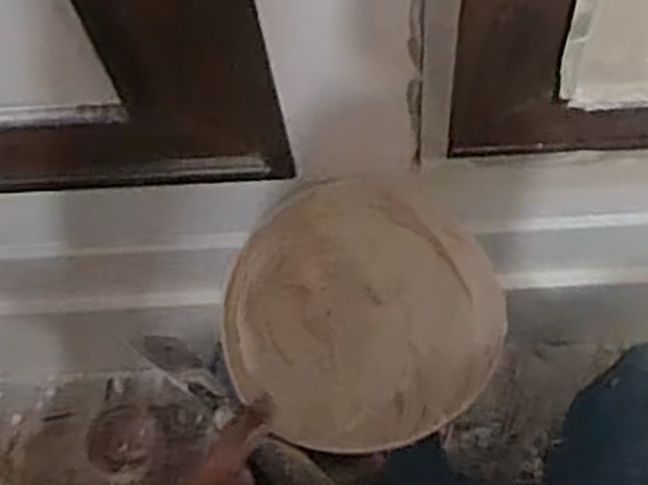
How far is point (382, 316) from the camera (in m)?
0.631
